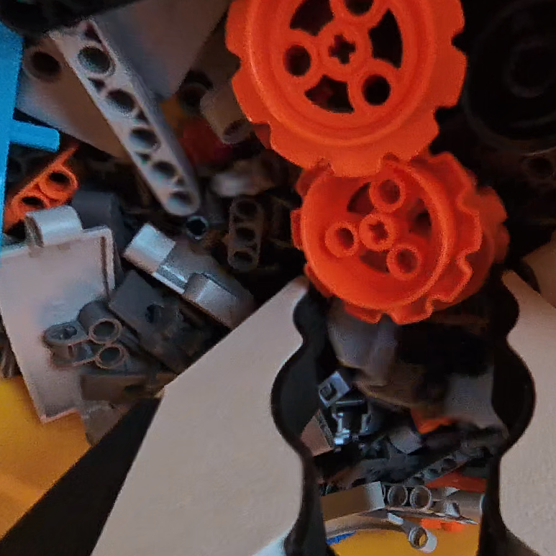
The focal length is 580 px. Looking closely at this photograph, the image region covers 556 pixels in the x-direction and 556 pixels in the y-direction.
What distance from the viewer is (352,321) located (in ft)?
0.445

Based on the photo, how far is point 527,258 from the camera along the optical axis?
0.433 ft

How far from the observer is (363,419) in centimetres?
17.6

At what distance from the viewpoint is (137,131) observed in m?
0.125

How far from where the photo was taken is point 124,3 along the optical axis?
104 mm

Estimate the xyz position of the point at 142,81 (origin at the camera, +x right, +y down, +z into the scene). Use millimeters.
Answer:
(-23, -35, 119)

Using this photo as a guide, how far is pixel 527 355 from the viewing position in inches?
3.67

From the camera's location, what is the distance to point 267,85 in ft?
0.338

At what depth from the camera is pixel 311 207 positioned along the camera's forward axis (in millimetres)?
120

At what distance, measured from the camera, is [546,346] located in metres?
0.095
